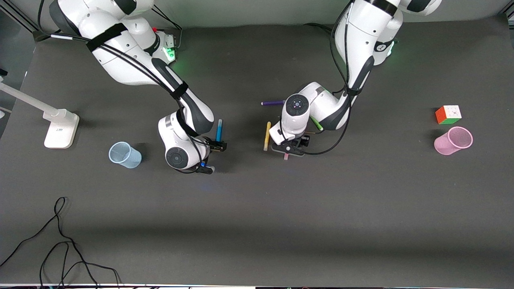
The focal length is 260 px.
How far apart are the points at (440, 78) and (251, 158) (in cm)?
92.6
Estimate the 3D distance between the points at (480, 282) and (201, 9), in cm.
157.3
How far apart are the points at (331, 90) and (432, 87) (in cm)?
44.6
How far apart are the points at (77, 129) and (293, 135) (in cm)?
97.8
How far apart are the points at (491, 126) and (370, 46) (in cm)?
82.1
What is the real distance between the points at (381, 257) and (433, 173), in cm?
40.0
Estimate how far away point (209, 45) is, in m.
1.31
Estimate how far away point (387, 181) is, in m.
1.03
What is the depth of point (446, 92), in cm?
116.0
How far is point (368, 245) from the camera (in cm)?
95.5
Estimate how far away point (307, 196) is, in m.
1.03
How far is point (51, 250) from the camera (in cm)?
100.0
